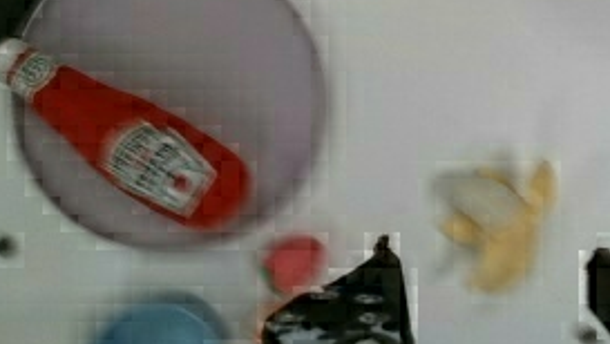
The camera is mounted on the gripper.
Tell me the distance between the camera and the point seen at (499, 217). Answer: approx. 58.8 cm
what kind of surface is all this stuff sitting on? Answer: a plain, pale surface
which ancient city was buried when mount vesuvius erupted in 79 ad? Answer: pompeii was buried by that eruption, along with nearby towns like herculaneum.
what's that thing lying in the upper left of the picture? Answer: a red ketchup bottle
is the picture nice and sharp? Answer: no, it's pretty blurry with blocky compression marks.
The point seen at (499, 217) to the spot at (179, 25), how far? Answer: approx. 31.9 cm
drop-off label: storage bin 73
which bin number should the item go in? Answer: it should go in storage bin 73.
